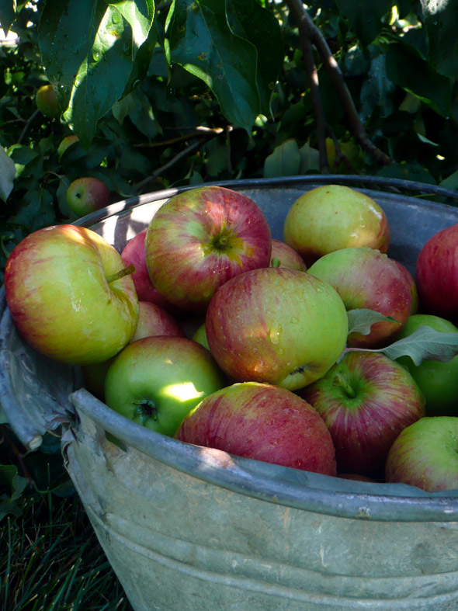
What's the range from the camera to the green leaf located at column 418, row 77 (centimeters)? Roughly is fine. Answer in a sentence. From the viewpoint of this photo, the green leaf located at column 418, row 77 is 66 centimeters away.
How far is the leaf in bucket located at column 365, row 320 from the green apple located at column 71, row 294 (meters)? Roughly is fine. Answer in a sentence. The actual distance between the leaf in bucket located at column 365, row 320 and the green apple located at column 71, row 294 is close to 0.17 meters.
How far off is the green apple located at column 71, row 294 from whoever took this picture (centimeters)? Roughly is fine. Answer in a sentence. The distance between the lens and the green apple located at column 71, row 294 is 44 centimeters.
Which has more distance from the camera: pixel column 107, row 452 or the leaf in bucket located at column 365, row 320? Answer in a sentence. Of the leaf in bucket located at column 365, row 320 and pixel column 107, row 452, the one sitting further away is the leaf in bucket located at column 365, row 320.
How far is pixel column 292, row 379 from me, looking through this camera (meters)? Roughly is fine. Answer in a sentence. Measured from the camera, pixel column 292, row 379 is 0.46 meters away.
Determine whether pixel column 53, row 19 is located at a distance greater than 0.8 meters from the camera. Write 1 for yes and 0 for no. 0
